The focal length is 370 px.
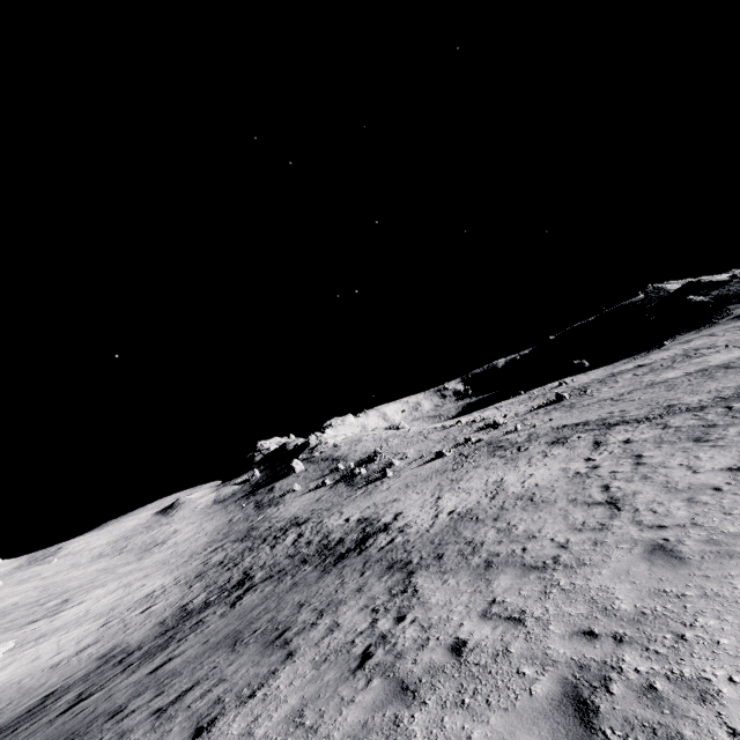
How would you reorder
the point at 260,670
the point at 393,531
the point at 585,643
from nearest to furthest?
1. the point at 585,643
2. the point at 260,670
3. the point at 393,531

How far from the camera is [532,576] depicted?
7.73 m

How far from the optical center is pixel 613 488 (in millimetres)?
11781

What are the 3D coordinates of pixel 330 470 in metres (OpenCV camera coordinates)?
(-7.78, 19.50, 72.12)

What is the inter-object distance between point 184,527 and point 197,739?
258ft

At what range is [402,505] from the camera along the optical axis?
25.9 meters

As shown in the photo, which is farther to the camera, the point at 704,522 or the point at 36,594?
the point at 36,594

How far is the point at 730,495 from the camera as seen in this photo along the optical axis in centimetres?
822

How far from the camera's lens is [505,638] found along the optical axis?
5758 mm

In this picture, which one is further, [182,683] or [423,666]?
[182,683]

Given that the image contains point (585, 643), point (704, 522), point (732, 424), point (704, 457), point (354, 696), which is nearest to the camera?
point (585, 643)

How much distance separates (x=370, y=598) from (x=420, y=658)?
443 centimetres

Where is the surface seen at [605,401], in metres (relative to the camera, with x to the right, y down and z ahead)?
(24.26, 3.28, 38.16)

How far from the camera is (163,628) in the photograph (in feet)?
63.7

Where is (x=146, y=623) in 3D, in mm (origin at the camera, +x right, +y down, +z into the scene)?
(-13520, 15337, 22359)

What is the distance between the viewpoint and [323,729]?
5188 millimetres

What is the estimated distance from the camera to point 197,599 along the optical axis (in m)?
23.5

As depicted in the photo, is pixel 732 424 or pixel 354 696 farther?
pixel 732 424

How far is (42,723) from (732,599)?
18.3 metres

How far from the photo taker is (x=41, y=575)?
60.3 m

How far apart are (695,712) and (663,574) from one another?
3.15 meters

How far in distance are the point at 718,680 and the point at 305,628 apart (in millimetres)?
8694

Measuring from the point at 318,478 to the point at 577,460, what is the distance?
56.8 metres
